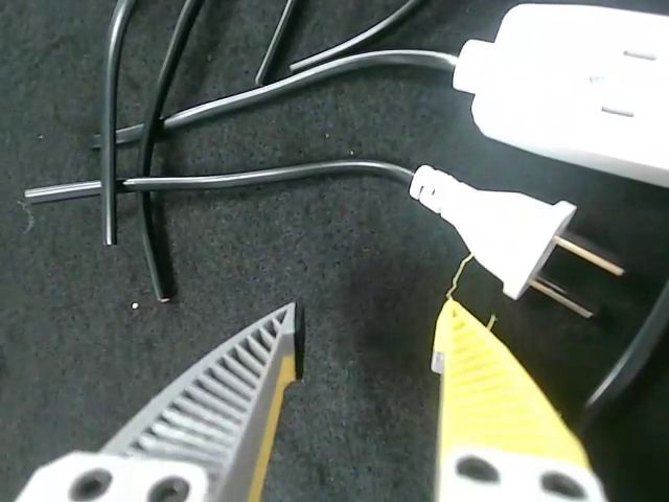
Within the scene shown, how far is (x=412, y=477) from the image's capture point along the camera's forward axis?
0.428 feet

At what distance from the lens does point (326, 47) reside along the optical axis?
143mm

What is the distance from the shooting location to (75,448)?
0.172 metres

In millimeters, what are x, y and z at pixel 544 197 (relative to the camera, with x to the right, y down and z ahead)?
(56, -12, 122)

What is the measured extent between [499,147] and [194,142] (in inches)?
3.75

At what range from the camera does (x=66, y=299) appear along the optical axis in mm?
176

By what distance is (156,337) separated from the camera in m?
0.162

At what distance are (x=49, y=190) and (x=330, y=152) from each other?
0.361ft

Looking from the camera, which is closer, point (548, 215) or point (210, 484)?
point (210, 484)

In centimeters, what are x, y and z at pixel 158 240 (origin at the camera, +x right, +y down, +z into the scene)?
(-5.6, -0.2, 16.3)

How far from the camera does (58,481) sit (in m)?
0.068

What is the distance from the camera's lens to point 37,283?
7.15 inches

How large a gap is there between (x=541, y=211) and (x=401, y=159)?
1.63 inches

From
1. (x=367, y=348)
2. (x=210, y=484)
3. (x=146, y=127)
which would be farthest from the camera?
(x=146, y=127)

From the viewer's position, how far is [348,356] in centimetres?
13.8

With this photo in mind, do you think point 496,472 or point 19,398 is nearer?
point 496,472

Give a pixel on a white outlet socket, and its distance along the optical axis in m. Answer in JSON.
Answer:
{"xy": [585, 84], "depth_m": 0.102}

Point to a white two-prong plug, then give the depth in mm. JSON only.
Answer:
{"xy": [502, 229], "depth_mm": 112}

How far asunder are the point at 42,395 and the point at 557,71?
0.197 meters
